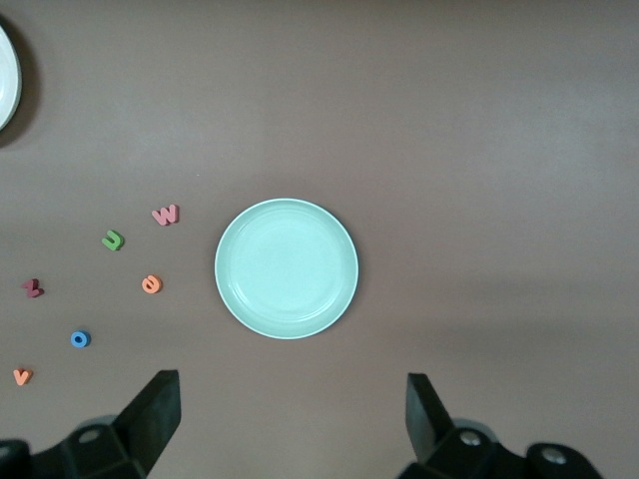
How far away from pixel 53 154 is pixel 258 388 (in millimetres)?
456

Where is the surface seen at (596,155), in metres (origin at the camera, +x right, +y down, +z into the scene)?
(0.374, -0.117, 0.521)

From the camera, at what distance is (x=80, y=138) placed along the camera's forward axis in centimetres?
54.8

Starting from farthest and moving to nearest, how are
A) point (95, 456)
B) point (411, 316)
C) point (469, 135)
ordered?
point (411, 316) → point (469, 135) → point (95, 456)

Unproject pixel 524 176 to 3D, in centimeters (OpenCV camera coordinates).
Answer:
(27.9, -9.0, 52.9)

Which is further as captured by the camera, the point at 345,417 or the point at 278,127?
the point at 345,417

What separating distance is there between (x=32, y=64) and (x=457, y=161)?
60.9 centimetres

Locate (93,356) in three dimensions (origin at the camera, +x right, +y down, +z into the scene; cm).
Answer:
(-35.3, 17.9, 59.1)

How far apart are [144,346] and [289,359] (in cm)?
22.2

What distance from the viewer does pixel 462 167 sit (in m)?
0.531

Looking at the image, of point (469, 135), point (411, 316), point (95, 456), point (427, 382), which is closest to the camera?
point (95, 456)

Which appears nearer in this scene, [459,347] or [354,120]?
[354,120]

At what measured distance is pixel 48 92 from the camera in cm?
54.1

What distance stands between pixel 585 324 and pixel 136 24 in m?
0.760

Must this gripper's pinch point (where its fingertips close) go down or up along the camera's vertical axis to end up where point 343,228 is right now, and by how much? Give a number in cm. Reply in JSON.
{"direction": "up", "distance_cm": 7.7}

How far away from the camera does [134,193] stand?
55.5 centimetres

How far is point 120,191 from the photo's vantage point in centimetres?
55.6

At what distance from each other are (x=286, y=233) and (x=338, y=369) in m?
0.219

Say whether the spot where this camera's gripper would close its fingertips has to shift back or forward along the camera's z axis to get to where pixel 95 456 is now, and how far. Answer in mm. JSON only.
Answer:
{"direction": "back", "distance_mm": 66}

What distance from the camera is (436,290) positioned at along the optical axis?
0.554 metres

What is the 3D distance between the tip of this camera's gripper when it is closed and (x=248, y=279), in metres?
0.404

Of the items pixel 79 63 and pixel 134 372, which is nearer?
pixel 79 63

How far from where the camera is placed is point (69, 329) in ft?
1.925

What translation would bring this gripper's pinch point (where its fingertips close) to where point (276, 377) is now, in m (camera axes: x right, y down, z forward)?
(-0.058, 0.146, 0.418)

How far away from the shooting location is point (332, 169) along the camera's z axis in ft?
1.767

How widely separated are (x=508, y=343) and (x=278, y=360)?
1.113 ft

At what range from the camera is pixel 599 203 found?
0.529 meters
